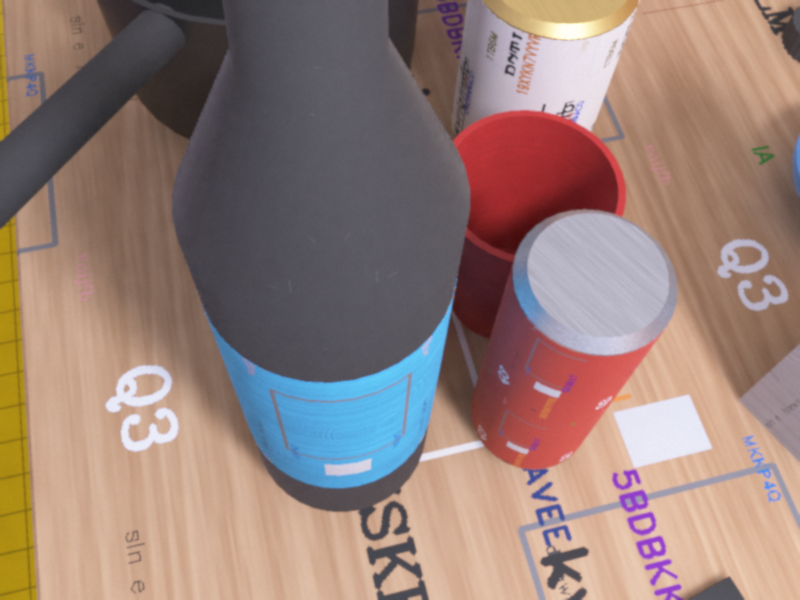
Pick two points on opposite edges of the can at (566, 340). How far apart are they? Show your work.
Real size ≈ 5.3 cm
Endpoints: (503, 294), (625, 383)
Size in pixels = √((625 - 503)² + (383 - 294)²) = 151 px
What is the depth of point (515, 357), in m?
0.292
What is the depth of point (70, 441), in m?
0.376
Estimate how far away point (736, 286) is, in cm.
42.3
